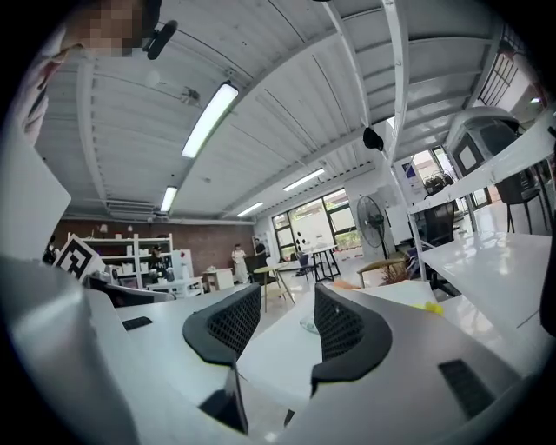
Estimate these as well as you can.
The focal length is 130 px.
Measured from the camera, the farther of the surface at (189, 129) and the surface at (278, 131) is the surface at (278, 131).
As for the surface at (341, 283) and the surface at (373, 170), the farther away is the surface at (373, 170).
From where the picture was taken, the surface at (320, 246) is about 14.1 ft away.
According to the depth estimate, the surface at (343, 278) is 8.6 ft from the camera.
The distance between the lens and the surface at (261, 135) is 6.7 ft.
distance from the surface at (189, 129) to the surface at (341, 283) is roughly 10.1 ft
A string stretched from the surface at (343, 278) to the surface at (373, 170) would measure 11.3 ft.
